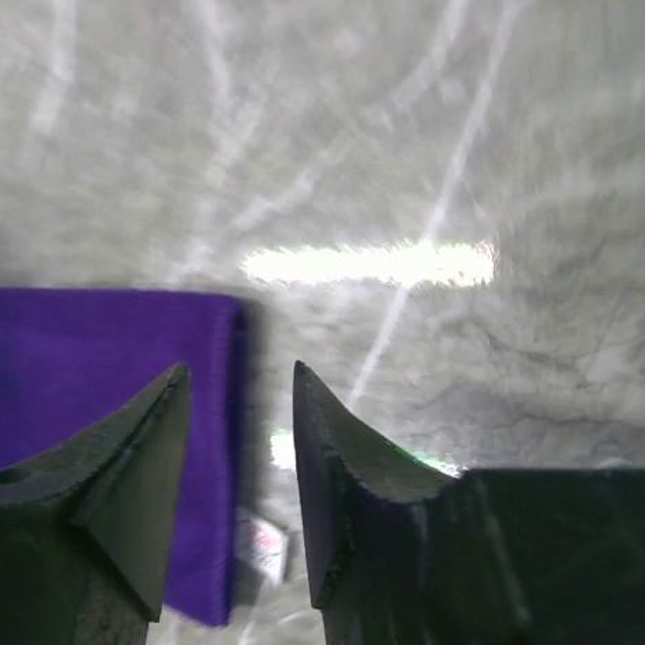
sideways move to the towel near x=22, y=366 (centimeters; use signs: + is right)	-13.6
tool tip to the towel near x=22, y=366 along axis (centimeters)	9.9
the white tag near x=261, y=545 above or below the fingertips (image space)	below
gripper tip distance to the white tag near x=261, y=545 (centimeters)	12.3
